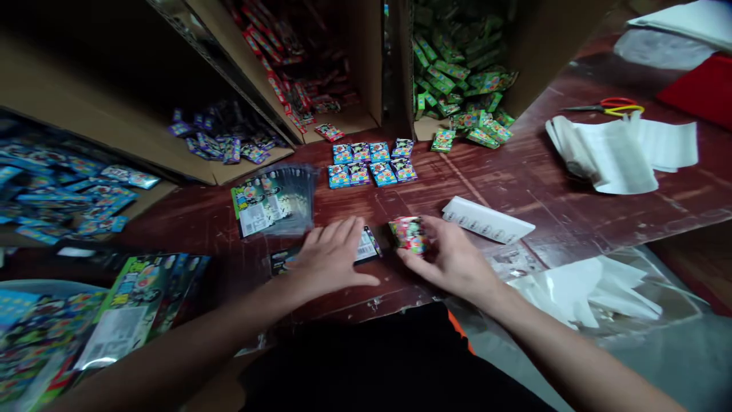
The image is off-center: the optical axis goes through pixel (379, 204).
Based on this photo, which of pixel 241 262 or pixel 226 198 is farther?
pixel 226 198

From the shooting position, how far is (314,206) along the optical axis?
41.1cm

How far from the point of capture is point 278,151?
0.472 metres

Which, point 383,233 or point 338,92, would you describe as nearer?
point 383,233

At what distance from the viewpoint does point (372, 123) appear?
533 mm

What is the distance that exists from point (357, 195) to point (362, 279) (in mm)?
224

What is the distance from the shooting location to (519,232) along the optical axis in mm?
317

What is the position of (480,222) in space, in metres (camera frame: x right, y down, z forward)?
(0.187, 0.043, 0.337)

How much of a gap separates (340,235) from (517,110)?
1.785 ft

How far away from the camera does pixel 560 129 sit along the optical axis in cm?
44.4

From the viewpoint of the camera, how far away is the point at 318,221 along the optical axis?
0.388 metres

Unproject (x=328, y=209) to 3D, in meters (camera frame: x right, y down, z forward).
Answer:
(-0.113, 0.014, 0.405)

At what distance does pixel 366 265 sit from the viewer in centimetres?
33.4

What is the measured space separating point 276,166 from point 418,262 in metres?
0.455

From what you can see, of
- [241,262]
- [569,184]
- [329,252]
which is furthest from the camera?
[569,184]

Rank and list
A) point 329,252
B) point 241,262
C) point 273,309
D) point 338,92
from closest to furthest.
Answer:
point 273,309
point 329,252
point 241,262
point 338,92

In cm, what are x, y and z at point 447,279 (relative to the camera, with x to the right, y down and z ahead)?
(8.2, 12.0, 22.0)

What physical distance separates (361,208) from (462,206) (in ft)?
0.673

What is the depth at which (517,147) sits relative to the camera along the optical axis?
1.517 feet

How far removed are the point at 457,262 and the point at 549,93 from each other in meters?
0.804

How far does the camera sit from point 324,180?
1.457 ft

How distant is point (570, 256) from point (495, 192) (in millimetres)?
197

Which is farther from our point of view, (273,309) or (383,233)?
(383,233)
